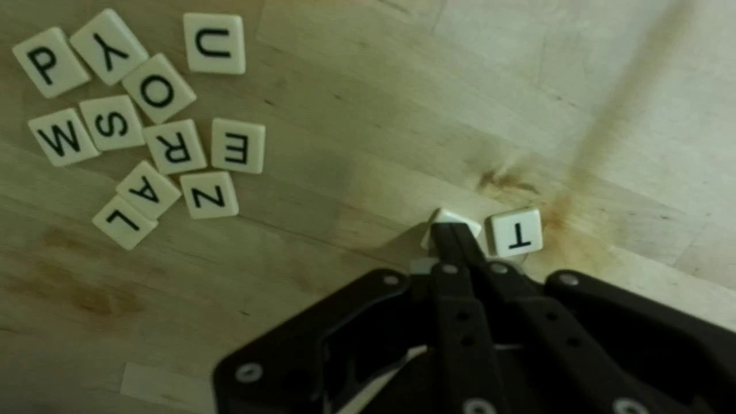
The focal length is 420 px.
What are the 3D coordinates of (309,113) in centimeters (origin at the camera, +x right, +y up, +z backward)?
(-2.3, 3.5, -15.4)

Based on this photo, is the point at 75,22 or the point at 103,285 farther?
the point at 103,285

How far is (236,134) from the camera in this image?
0.504ft

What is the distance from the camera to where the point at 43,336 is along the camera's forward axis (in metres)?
0.20

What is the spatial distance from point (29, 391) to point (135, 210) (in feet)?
0.43

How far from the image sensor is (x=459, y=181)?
0.17 m

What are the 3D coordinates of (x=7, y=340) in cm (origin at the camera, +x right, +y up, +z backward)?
(-17.2, -6.2, -19.9)

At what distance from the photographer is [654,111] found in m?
0.15

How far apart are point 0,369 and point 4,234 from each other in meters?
0.08

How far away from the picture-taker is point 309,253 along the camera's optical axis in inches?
7.05

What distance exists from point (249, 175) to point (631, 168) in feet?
0.48

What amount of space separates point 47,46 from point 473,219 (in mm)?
164

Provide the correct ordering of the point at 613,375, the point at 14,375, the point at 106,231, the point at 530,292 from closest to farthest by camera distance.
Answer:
1. the point at 613,375
2. the point at 530,292
3. the point at 106,231
4. the point at 14,375

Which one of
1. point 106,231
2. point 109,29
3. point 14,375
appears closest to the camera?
point 109,29

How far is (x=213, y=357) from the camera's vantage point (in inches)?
7.99

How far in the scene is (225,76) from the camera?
149 millimetres

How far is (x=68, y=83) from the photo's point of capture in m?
0.15

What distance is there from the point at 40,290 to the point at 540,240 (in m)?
0.22

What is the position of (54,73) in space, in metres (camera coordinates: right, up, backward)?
(-0.109, 0.047, -0.145)

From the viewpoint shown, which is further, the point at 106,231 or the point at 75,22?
the point at 106,231

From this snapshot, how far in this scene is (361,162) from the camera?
162 mm

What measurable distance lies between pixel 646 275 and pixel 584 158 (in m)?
0.07

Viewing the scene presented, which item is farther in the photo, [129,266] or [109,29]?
[129,266]
